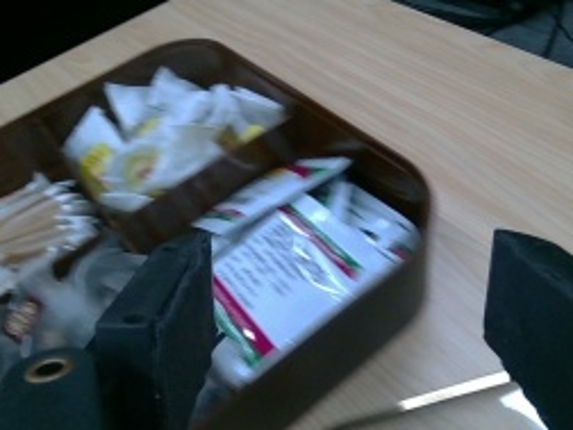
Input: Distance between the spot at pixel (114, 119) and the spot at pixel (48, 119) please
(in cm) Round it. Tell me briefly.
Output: Straight-line distance, the spot at pixel (114, 119) to the spot at pixel (48, 119): 4 cm.
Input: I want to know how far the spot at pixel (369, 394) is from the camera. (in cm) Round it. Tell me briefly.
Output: The spot at pixel (369, 394) appears at a camera distance of 23 cm.
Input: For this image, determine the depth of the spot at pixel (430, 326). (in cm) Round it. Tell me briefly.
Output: Measured from the camera, the spot at pixel (430, 326) is 25 cm away.
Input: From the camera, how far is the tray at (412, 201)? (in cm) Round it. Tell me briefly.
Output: The tray at (412, 201) sits 24 cm from the camera.
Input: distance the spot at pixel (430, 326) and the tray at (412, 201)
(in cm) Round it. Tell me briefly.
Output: The spot at pixel (430, 326) and the tray at (412, 201) are 6 cm apart.
